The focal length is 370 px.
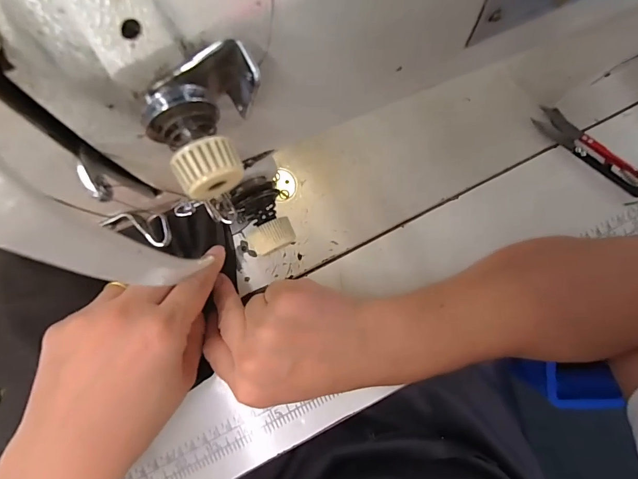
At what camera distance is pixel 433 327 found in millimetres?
227

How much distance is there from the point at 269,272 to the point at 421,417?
0.912 feet

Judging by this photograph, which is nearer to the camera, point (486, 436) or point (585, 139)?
point (585, 139)

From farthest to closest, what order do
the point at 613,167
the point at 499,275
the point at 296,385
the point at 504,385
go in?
the point at 504,385 → the point at 613,167 → the point at 499,275 → the point at 296,385

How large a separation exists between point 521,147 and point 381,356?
0.682 feet

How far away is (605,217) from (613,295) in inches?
4.01

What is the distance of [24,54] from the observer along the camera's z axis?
7.4cm

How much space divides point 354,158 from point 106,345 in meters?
0.21

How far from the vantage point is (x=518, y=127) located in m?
0.30

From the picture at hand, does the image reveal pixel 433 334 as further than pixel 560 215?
No

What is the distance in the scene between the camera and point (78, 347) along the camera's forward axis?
202 mm

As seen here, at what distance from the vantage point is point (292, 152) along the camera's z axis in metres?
0.30

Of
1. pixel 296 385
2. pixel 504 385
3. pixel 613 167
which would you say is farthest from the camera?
pixel 504 385

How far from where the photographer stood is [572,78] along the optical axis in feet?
0.87

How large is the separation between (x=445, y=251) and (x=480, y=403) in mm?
254

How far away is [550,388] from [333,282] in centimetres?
63.0

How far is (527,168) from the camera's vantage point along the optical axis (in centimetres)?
29.3

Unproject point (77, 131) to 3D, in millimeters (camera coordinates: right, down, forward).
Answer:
(-58, -26, 90)

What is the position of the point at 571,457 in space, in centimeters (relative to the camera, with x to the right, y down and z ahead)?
(41.9, 36.1, 59.5)

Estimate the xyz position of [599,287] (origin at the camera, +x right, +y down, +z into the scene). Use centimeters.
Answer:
(17.5, 3.0, 22.3)

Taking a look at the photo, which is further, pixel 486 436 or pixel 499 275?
pixel 486 436

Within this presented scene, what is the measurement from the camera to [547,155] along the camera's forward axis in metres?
0.29

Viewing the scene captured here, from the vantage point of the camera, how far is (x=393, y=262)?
0.29m
